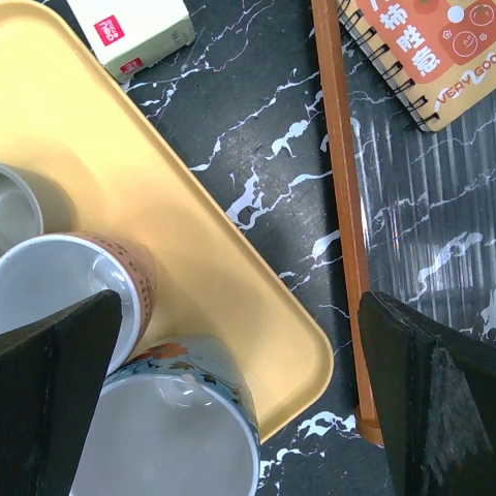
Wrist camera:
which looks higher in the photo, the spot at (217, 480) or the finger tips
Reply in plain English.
The finger tips are higher in the photo.
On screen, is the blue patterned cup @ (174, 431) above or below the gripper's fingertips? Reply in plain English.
In the image, the blue patterned cup @ (174, 431) is below the gripper's fingertips.
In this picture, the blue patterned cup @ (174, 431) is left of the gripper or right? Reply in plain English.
Left, that's it.
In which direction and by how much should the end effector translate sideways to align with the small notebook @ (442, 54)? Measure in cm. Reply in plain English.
From here, 11.8 cm right.
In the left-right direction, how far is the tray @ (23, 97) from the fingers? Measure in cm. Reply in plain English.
13.4 cm left, roughly.
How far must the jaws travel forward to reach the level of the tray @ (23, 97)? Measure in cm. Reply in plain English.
Looks like 14.8 cm.
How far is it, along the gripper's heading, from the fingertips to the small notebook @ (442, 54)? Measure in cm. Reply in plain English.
15.6 cm more.
